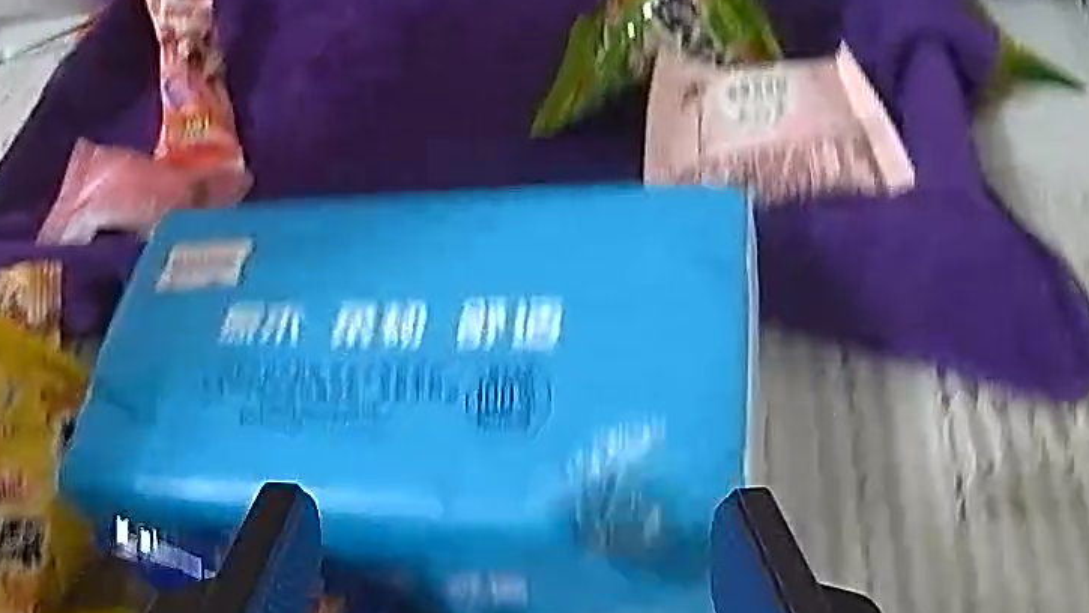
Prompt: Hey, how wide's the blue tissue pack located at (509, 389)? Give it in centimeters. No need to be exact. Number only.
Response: 9

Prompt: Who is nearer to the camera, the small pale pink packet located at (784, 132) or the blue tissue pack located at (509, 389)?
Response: blue tissue pack

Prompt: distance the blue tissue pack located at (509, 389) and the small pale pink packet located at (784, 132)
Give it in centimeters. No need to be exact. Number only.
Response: 13

